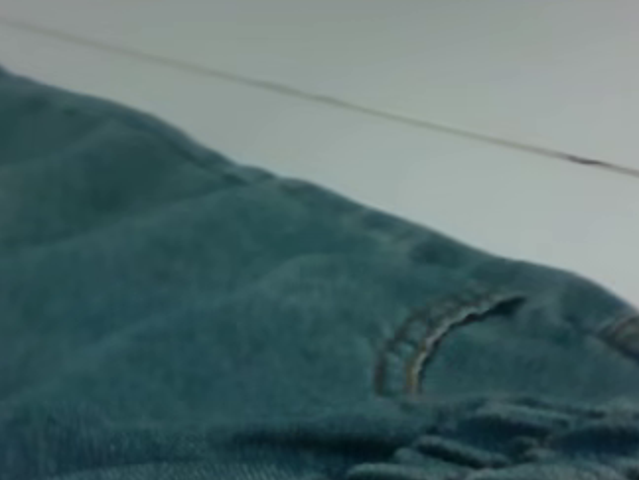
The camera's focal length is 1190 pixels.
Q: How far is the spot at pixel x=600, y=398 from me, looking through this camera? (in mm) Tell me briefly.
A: Around 283 mm.
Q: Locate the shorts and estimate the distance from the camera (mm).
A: x=101, y=305, 325 mm
